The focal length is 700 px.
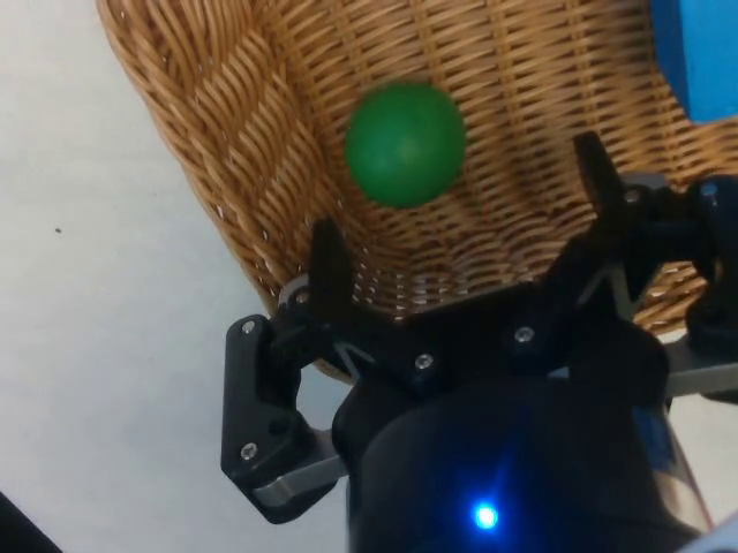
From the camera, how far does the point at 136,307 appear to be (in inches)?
14.27

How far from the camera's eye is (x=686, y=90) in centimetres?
19.8

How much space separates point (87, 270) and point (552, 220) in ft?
0.738

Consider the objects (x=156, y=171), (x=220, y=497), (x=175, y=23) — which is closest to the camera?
(x=175, y=23)

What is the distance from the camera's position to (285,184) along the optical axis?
0.854 feet

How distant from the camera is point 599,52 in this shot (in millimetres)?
246

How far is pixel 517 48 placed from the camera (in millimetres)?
247

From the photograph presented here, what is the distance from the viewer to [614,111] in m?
0.259

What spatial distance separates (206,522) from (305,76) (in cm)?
33.5

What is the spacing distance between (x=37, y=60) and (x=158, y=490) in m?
0.286

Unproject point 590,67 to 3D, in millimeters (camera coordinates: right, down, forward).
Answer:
(77, -78, 249)

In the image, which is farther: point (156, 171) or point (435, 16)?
point (156, 171)

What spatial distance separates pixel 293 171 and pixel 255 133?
0.023 m

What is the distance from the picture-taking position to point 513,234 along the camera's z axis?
0.289 metres

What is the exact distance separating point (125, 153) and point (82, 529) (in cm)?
31.4

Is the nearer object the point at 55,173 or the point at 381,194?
the point at 381,194

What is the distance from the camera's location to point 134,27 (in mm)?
203

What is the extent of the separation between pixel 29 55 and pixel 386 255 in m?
0.165

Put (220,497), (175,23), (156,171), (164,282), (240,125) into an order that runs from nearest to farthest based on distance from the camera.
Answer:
(175,23), (240,125), (156,171), (164,282), (220,497)

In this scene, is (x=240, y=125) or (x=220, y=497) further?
(x=220, y=497)

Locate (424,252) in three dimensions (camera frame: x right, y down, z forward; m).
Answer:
(0.023, -0.016, 0.302)

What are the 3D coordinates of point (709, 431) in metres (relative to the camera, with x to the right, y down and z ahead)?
(0.182, 0.077, 0.380)

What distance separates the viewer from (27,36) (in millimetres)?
278
